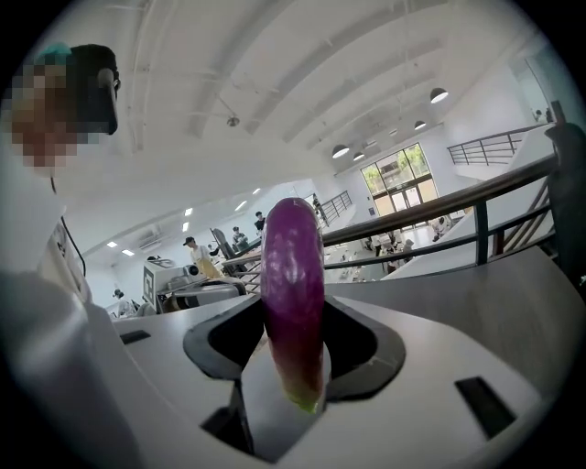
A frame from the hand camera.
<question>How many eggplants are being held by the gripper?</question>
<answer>The gripper is holding one eggplant.</answer>
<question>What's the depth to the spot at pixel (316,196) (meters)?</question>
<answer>roughly 5.8m</answer>
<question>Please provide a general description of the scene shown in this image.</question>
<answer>A gripper with dark jaws holds a glossy purple eggplant in the foreground of a wide, fisheye view. Behind it is a bright, white-walled interior with a high ceiling, dark metal railings and a large window. Several people and pieces of equipment are visible in the background, and a person with a pixelated face stands at the left.</answer>
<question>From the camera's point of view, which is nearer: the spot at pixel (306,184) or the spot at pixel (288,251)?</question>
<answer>the spot at pixel (288,251)</answer>
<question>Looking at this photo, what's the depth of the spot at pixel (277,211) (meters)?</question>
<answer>roughly 0.1m</answer>
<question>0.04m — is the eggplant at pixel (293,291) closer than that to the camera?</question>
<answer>nope</answer>
